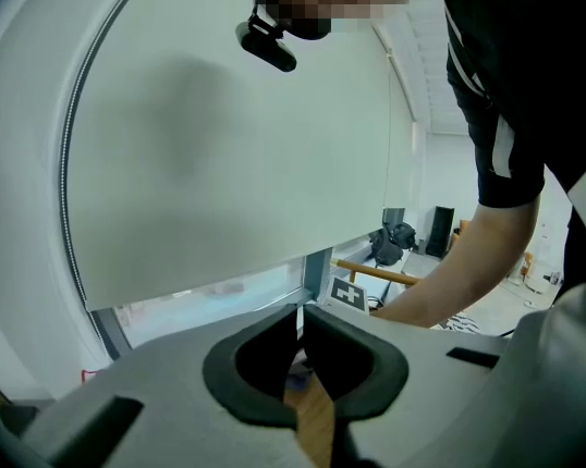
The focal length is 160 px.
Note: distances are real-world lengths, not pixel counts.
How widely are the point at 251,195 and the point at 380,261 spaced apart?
147.1 cm

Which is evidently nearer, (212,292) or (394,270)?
(212,292)

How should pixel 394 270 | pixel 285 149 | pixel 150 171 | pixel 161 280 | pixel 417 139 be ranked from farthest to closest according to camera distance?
pixel 417 139 → pixel 394 270 → pixel 285 149 → pixel 161 280 → pixel 150 171

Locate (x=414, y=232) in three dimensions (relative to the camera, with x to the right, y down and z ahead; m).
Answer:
(1.630, 0.000, 1.903)

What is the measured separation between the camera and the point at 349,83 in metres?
0.615

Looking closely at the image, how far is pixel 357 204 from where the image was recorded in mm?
913

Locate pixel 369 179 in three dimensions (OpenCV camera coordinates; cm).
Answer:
(50.2, -35.7, 97.5)

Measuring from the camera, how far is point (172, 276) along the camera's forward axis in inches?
12.60

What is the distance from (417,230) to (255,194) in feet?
12.279

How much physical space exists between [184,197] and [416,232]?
391.6 centimetres

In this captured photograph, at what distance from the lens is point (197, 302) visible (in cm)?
76.4

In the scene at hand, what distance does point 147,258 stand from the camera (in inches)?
10.87

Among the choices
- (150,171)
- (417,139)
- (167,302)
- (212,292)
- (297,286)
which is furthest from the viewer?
(417,139)

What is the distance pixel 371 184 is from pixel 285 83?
861 mm

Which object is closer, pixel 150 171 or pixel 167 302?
pixel 150 171

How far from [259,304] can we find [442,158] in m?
4.127

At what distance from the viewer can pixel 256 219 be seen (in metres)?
0.450

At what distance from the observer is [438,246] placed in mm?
2639

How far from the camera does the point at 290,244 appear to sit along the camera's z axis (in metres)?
0.571

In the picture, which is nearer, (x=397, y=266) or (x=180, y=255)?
(x=180, y=255)

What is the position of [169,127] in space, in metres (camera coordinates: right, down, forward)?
(-0.249, -0.206, 0.245)

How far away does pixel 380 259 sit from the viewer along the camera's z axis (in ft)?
4.799

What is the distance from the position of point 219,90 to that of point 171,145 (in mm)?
172
